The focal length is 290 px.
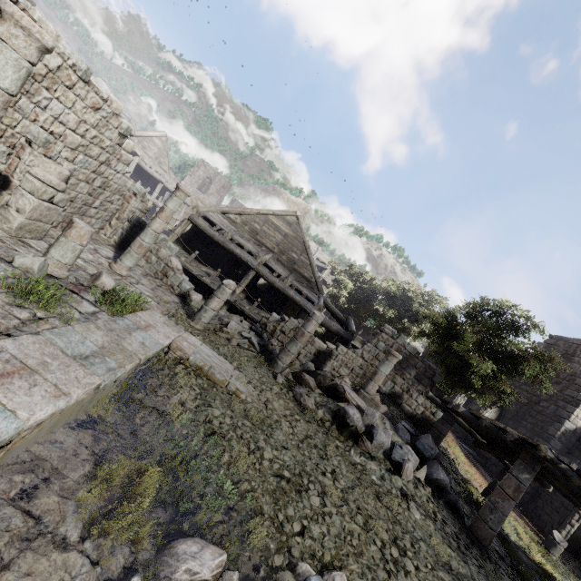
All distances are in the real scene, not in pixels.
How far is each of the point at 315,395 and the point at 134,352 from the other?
6538 millimetres

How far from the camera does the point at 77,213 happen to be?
10.6m

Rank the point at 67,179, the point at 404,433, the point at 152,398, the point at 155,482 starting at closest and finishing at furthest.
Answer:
the point at 155,482 < the point at 152,398 < the point at 67,179 < the point at 404,433

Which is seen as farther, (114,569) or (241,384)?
(241,384)

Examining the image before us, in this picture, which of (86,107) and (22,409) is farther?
(86,107)

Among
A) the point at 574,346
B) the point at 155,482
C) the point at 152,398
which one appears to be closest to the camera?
the point at 155,482

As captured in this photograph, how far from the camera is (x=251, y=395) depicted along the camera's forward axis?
8.35 m

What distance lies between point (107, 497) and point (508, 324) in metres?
16.3

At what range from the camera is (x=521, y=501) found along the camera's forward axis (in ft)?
52.5

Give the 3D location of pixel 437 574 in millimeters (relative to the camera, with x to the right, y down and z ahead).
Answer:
(3010, 5825, 5965)

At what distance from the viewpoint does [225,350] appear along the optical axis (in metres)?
10.3

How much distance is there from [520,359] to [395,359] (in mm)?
7191

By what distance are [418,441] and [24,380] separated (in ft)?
37.2

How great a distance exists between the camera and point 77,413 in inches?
175

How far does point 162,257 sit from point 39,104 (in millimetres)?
6880

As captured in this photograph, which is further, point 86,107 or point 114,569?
point 86,107

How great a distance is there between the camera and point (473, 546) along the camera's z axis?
791 centimetres

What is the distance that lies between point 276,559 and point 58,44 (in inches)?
476

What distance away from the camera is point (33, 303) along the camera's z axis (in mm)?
5645

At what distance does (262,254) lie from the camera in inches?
658

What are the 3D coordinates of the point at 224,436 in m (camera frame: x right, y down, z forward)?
(-1.41, 3.12, 6.23)

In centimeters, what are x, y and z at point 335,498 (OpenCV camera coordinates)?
(97, 450, 627)

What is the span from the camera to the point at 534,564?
10.4 m
